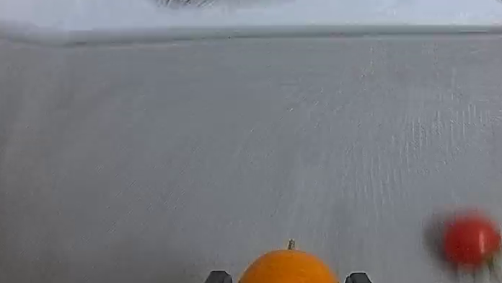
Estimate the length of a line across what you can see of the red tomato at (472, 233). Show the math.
Real size ≈ 3.0 cm
Edges: (472, 211), (472, 268)
Size in the image = 268 − 211 = 57 px
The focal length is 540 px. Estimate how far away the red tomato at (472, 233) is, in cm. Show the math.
Depth = focal length × real size ÷ size in the image = 540 × 3.0 ÷ 57 = 28.4 cm
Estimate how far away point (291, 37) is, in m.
0.35
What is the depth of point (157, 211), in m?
0.28
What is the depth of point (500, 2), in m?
0.38
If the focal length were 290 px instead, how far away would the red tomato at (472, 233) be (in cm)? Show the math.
Depth = focal length × real size ÷ size in the image = 290 × 3.0 ÷ 57 = 15.3 cm
